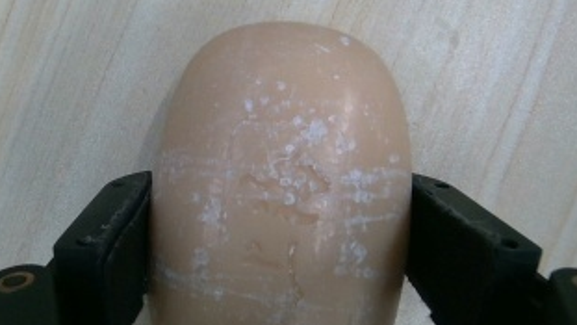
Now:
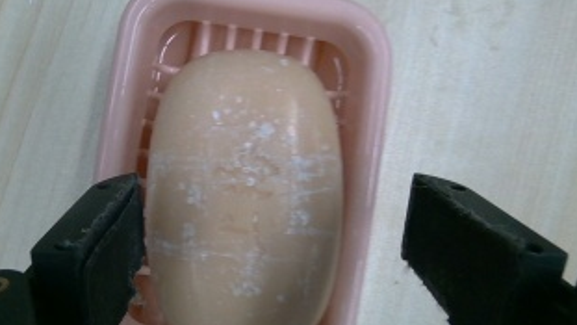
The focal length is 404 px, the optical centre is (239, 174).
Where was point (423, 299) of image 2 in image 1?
out of view
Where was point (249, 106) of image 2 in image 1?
moved
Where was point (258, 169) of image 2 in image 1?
moved
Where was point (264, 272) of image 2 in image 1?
moved
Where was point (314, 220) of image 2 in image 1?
moved
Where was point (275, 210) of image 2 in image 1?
moved
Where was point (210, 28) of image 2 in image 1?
out of view
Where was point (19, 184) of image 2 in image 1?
out of view
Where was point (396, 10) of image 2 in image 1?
out of view
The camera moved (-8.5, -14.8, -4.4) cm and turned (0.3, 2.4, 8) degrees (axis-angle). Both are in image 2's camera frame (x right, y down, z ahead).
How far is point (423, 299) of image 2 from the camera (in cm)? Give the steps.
In image 1: out of view, so can't triangulate
Depth by eye ≈ 15.3 cm
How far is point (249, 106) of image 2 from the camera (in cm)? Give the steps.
In image 1: it moved, so can't triangulate
Depth by eye ≈ 10.9 cm
